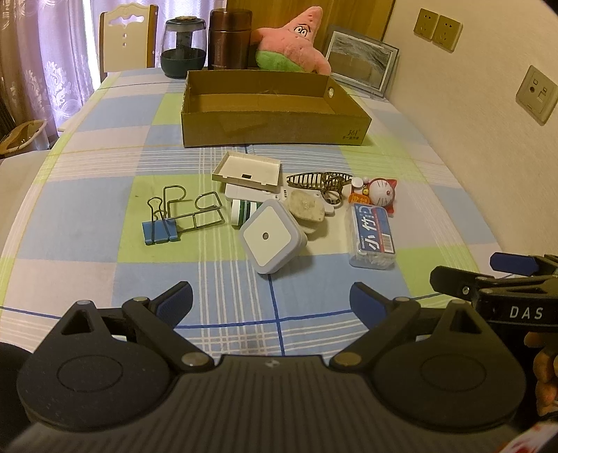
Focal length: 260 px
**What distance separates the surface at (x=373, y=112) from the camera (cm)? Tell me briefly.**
60.1cm.

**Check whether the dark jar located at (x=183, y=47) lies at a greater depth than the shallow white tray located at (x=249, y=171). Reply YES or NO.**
YES

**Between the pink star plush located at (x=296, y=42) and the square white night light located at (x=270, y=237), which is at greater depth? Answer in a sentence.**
That's the pink star plush.

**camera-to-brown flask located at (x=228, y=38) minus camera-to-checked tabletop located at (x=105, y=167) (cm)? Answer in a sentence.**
The brown flask located at (x=228, y=38) sits 17.6cm further back.

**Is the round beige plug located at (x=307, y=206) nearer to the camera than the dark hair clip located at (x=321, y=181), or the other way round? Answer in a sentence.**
That's the round beige plug.

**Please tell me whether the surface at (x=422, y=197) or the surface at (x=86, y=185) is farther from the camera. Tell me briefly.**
The surface at (x=422, y=197), by depth.

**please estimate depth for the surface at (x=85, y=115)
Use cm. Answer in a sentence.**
It's about 43.2cm away.

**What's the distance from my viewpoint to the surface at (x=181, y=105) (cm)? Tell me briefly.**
48.7cm or so.

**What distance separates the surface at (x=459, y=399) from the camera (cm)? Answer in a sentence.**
That's 3.7cm.

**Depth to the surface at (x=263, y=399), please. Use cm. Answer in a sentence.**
It's 4.7cm away.

